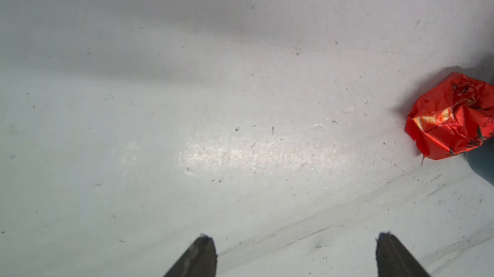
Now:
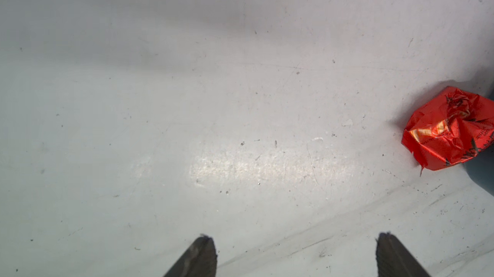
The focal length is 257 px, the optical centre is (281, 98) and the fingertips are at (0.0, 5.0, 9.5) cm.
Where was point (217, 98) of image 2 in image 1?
[210, 80]
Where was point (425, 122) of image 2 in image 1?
[429, 109]
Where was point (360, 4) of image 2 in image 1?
out of view
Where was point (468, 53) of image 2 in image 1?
[475, 38]
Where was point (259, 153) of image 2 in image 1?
[255, 139]
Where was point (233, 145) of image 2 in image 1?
[227, 131]
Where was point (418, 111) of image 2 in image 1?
[422, 98]
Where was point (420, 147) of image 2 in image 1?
[424, 136]
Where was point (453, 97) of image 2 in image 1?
[459, 84]
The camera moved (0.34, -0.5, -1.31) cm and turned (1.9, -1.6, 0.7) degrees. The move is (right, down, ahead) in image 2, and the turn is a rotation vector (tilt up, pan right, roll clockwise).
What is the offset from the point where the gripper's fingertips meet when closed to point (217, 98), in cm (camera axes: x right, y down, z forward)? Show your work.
Same point in image 1: (210, 80)
Lens distortion: small, but non-square pixels can throw off triangulation
Estimated depth: about 16.8 cm
Right of the camera = (x - centre x) * depth / focal length = (217 - 281) * 16.8 / 257 = -4.2 cm
Down from the camera = (y - centre y) * depth / focal length = (98 - 98) * 16.8 / 257 = 0.0 cm
From the fingertips = (right, down, depth) - fingertips = (-4.2, 0.0, 16.8) - (0.0, 5.0, 9.5) = (-4.2, -5.0, 7.3) cm
Between the fingers? no
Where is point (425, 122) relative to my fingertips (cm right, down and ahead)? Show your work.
Same point in image 1: (429, 109)
Lens distortion: small
Without the rotation = (429, 109) rotated by (-1.9, 1.6, -0.7) degrees = (439, 116)
Shift in x = 439 - 425 = 14 px
Pixels from centre = 439 - 281 = 158 px
Depth = (focal length * move right - pixels from centre * move ahead) / shift = (257 * 0.34 - 158 * (-1.31)) / 14 = (87.38 - (-206.98)) / 14 = 294.36 / 14 = 21.0 cm
Right of the camera = (x - centre x) * depth / focal length = (425 - 281) * 21.0 / 257 = 11.8 cm
Down from the camera = (y - centre y) * depth / focal length = (122 - 98) * 21.0 / 257 = 2.0 cm
From the fingertips = (right, down, depth) - fingertips = (11.8, 2.0, 21.0) - (0.0, 5.0, 9.5) = (11.8, -3.0, 11.5) cm
Between the fingers? no
